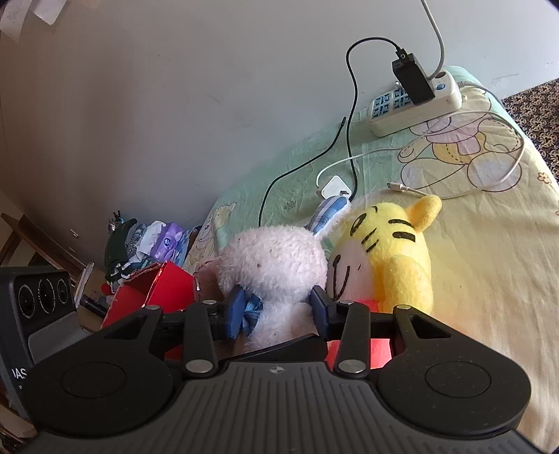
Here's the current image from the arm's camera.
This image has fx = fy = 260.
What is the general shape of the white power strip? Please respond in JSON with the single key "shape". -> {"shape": "rectangular"}
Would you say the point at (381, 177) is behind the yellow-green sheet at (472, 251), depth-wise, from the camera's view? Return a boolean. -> true
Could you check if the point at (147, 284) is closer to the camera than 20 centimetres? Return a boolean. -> false
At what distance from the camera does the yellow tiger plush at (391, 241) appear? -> around 15.5 centimetres
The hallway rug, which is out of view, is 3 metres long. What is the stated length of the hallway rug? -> 3 metres
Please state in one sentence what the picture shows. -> The picture shows a black gripper in front of a pale, fluffy plush item and a yellow plush toy with dark markings, on a surface covered with a light patterned sheet.
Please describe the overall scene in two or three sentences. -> A black gripper is positioned over a surface covered with a pale patterned sheet, where soft plush items lie close to its fingers. A white power strip with a black plug and several cables rests farther back, near a plain light wall. A red object and other items can be seen toward the left side.
